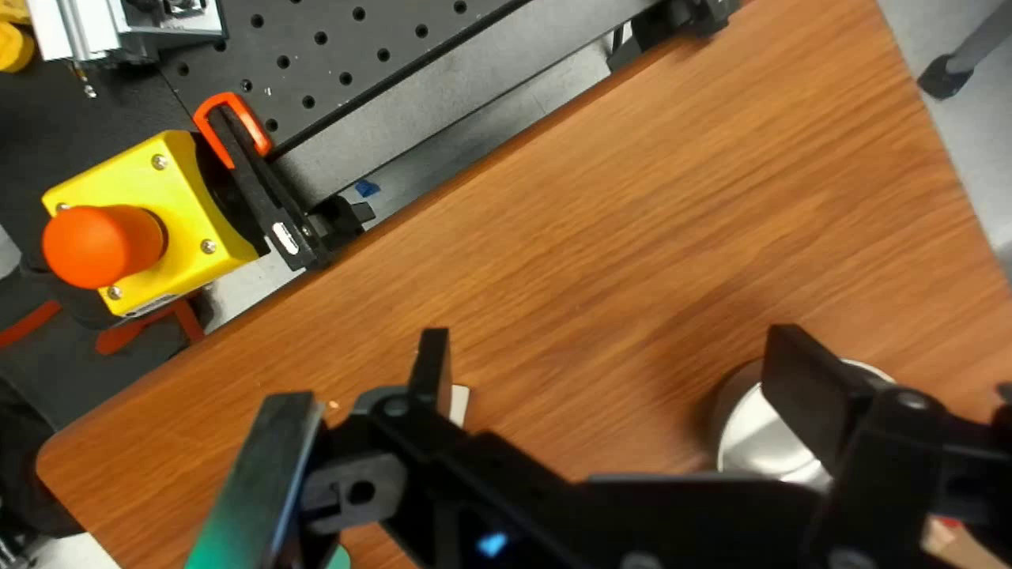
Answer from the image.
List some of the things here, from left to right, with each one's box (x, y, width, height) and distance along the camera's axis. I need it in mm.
1. black orange clamp: [194, 92, 178, 178], 314 mm
2. white plastic piece: [449, 385, 21, 43], 371 mm

